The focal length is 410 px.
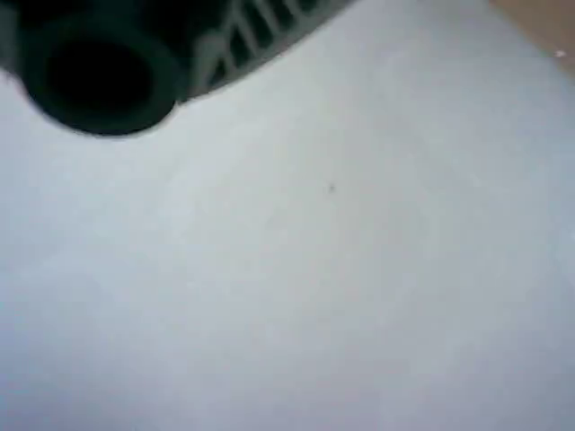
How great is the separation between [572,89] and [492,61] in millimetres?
41

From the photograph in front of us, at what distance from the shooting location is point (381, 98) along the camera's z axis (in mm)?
191

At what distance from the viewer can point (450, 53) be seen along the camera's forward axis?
183mm

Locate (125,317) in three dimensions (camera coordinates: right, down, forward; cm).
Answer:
(-9.4, 6.5, 24.5)

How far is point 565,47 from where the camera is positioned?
0.589 feet

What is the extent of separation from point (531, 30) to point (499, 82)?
0.024 metres

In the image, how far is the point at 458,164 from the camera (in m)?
0.204

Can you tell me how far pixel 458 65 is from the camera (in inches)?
7.29

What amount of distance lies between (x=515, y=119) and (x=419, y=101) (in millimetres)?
47

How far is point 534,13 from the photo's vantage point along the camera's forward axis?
0.173m

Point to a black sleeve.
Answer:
(94, 81)

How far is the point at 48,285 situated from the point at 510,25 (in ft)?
0.889

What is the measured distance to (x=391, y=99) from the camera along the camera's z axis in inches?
7.54

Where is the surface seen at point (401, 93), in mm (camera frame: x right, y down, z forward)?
(55, -54, 190)

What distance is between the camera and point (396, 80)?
0.188 meters
